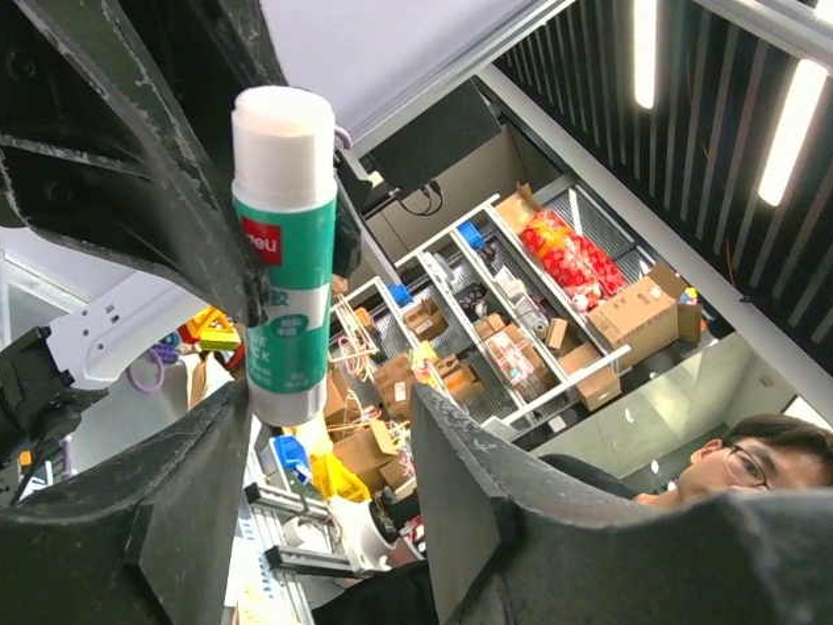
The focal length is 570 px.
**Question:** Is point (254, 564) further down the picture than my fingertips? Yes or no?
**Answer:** Yes.

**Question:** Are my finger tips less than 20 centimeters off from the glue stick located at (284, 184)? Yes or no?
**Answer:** Yes.

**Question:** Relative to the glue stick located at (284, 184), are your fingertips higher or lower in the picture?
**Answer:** Lower.

